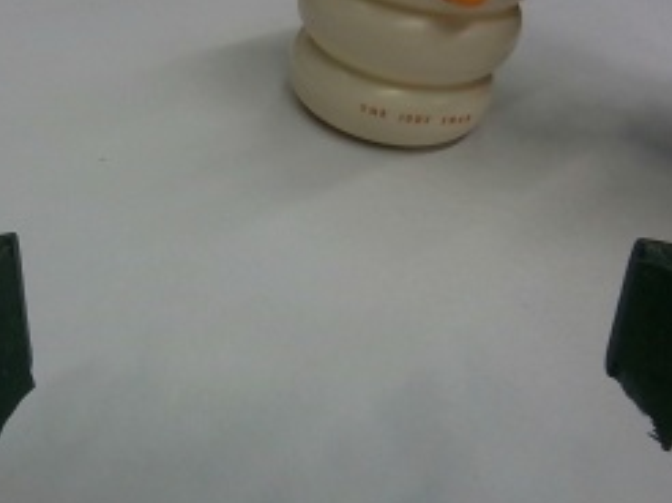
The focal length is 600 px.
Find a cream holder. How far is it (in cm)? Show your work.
Location: (405, 42)
Edge pixels: (302, 11), (517, 34)
Size in the image = sqrt((517 - 302)^2 + (34 - 11)^2) = 216 px
True size: about 9.2 cm
Depth = focal length * true size / size in the image = 600 * 9.2 / 216 = 25.6 cm
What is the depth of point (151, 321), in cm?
19.3
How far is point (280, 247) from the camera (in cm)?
22.4
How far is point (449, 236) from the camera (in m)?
0.240
